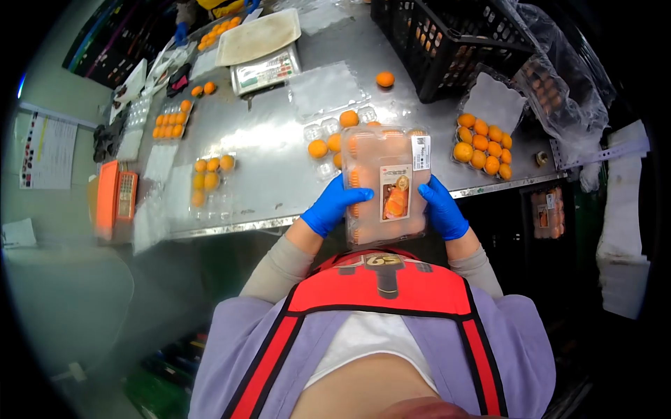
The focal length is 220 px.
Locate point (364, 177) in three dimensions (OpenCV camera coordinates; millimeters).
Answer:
(60, -46, 338)

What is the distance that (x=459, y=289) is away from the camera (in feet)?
0.71

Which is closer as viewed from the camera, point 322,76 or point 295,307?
point 295,307

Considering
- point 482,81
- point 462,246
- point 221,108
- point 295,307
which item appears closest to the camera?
point 295,307

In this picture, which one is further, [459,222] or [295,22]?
[295,22]

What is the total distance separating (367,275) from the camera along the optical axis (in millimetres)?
259

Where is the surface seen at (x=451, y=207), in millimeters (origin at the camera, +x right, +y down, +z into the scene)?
(221, 3, 337)

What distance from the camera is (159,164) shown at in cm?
63.4

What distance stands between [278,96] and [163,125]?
0.51m

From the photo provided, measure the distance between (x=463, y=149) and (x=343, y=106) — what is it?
13.77 inches

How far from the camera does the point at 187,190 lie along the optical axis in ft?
2.05

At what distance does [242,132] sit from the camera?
614mm

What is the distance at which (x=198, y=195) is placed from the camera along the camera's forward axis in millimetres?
583

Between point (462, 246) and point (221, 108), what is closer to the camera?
point (462, 246)

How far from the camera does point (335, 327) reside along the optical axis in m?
0.20

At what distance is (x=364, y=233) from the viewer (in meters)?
0.38

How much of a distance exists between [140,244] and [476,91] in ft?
4.12

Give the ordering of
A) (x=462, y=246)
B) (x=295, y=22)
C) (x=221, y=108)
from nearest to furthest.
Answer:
(x=462, y=246) < (x=295, y=22) < (x=221, y=108)

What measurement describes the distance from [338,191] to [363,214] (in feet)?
0.20

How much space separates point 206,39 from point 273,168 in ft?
2.47

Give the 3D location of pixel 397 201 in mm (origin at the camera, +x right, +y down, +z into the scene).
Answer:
(122, -9, 358)

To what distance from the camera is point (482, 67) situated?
357 millimetres

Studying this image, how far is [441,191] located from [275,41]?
61.4 centimetres
